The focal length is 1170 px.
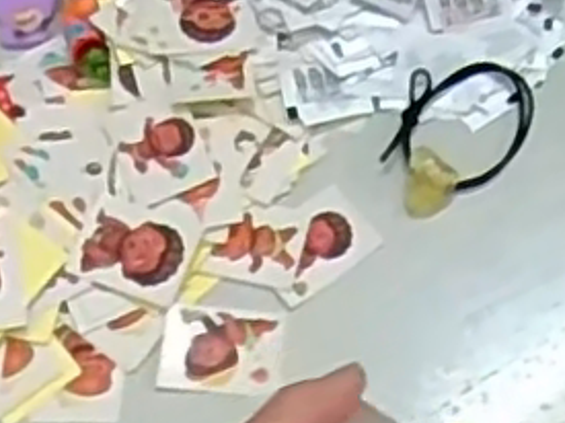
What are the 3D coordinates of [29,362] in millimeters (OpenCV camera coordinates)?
(-84, 51, 405)

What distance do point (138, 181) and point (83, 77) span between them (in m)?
0.054

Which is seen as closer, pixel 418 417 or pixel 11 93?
pixel 418 417

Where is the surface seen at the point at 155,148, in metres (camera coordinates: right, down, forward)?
(-0.045, -0.022, 0.427)

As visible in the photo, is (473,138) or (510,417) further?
(473,138)

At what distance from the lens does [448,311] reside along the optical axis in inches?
15.82

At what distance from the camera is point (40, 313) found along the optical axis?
40.9cm

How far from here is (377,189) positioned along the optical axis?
1.378 ft

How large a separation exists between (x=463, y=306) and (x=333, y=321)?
0.045m

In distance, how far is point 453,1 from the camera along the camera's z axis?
43.6cm

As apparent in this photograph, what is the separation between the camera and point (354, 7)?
1.444 feet

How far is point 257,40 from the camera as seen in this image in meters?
0.442

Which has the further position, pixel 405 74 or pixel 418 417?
pixel 405 74

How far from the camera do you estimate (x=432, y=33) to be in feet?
1.431

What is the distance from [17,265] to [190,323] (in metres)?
0.063

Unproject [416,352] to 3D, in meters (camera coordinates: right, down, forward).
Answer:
(0.046, 0.048, 0.397)

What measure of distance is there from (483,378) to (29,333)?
155 millimetres

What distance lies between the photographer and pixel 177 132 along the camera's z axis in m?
0.428

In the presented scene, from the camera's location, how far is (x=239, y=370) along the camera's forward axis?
397 mm

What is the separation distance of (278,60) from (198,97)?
0.033 m

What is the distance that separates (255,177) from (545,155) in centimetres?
10.5
